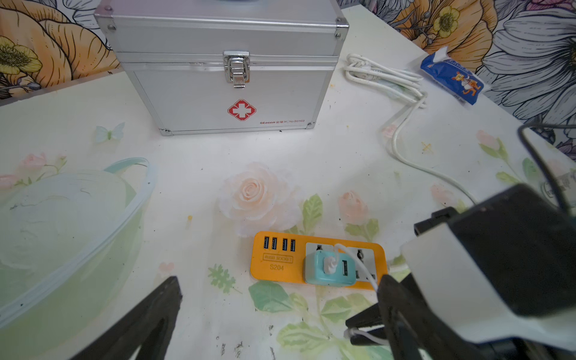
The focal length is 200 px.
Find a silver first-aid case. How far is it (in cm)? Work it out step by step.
Position in the image: (229, 65)
Edge pixels: (123, 67), (334, 67)
Span in the image = 334 - 123 = 211 px
Actual span ≈ 24.8 cm
Distance = focal length × actual span / span in the image = 200 × 24.8 / 211 = 23.5 cm
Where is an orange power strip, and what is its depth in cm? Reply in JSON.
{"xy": [280, 250], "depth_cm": 23.6}
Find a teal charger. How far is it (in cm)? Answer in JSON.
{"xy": [343, 278], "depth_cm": 19.1}
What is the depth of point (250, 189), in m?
0.300
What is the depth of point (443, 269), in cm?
8.2
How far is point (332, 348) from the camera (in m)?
0.223
